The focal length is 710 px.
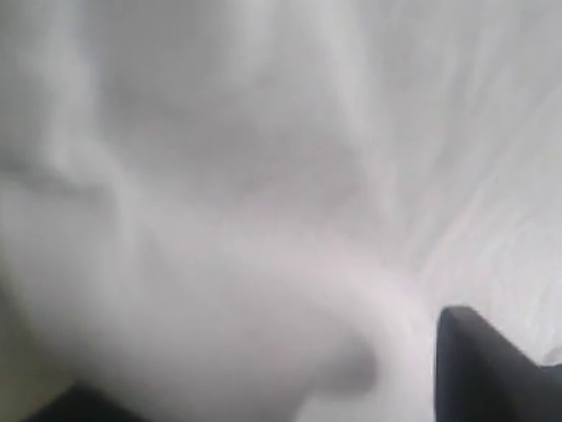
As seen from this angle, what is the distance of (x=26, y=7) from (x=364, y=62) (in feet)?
0.14

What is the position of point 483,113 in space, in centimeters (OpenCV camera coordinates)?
(3.3, -1.6, 11.5)

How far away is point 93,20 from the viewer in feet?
0.24

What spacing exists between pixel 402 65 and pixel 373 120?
10mm

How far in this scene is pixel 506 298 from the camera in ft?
0.63

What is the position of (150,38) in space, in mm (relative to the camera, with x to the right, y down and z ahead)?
(-14, -18, 77)

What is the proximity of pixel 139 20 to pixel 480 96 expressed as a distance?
5.9 centimetres

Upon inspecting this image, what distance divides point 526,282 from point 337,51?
0.404 feet

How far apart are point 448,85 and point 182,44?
4.4 cm

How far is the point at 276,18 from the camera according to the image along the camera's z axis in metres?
0.08

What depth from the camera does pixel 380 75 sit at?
98mm

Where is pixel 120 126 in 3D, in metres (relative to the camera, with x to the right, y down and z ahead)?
(-0.019, -0.010, 0.085)

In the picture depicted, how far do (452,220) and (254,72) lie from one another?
6.9 cm

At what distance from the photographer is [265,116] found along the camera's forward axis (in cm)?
9.5

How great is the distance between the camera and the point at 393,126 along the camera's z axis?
108 mm

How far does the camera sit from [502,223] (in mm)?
154

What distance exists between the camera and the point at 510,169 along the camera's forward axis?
0.14m

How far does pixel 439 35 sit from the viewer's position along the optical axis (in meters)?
0.10
